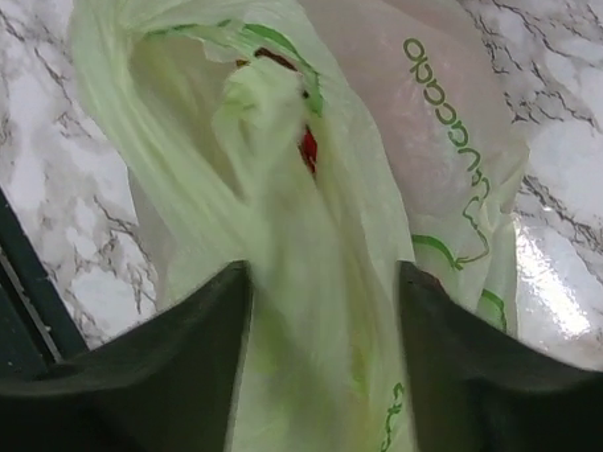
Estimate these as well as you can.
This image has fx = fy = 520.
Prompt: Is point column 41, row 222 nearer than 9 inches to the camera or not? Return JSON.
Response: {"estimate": false}

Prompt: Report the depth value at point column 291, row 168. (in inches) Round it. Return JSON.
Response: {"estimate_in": 6}

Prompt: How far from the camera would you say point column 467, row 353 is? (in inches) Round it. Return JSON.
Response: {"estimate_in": 3}

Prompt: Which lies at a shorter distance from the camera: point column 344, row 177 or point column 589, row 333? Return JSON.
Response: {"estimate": "point column 344, row 177"}

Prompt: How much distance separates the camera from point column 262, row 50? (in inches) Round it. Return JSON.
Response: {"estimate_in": 6}

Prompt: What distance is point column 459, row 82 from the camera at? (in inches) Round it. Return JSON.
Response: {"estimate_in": 8}

